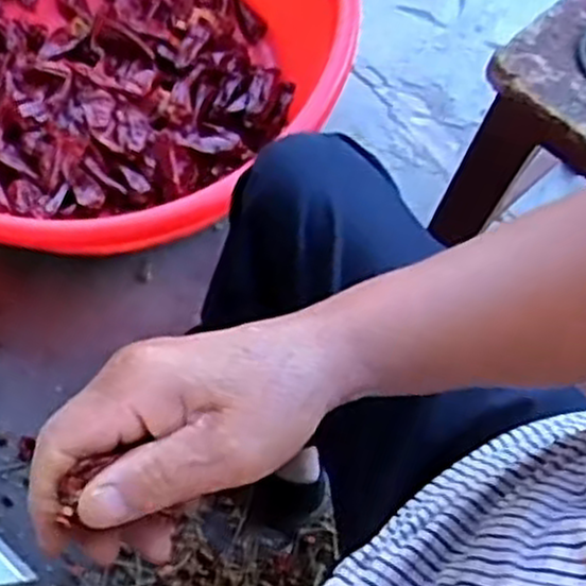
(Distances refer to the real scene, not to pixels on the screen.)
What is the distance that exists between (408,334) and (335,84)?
1.917 feet

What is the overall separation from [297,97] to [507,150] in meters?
0.420

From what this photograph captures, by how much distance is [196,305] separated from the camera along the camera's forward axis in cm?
100.4

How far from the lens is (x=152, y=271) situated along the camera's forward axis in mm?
994

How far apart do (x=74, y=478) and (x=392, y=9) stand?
85.4 cm

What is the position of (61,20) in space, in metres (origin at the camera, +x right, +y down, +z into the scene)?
(-0.286, -0.334, 1.051)

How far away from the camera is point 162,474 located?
0.304m

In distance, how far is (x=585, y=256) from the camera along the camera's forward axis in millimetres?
367

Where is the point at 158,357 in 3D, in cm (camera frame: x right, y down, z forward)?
(-5.1, 2.4, 31.6)

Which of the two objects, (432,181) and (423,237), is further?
(432,181)

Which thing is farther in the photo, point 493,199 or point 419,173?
point 419,173

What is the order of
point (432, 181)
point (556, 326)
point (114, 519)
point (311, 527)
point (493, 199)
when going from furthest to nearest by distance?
1. point (432, 181)
2. point (311, 527)
3. point (493, 199)
4. point (556, 326)
5. point (114, 519)

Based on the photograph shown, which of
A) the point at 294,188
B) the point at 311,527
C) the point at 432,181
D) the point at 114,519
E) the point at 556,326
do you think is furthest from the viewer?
the point at 432,181

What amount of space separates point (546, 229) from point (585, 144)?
0.189 meters

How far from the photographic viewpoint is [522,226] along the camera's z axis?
1.249 feet

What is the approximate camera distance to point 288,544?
86.8cm

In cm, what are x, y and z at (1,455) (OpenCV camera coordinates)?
(-32.0, 17.9, 91.1)

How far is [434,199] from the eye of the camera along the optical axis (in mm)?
961

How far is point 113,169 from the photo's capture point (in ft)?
3.071

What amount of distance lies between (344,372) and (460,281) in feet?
0.220

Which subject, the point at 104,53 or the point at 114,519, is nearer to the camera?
the point at 114,519

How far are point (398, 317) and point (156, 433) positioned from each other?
11.1cm

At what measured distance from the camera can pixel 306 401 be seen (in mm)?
324
